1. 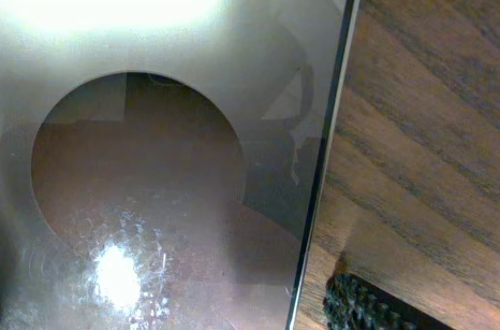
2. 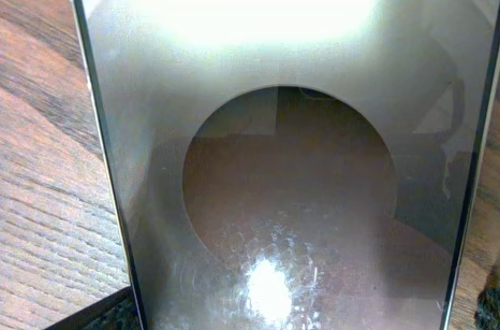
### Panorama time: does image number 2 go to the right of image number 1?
no

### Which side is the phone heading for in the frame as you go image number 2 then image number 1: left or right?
left

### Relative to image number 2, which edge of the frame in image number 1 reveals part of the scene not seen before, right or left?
right

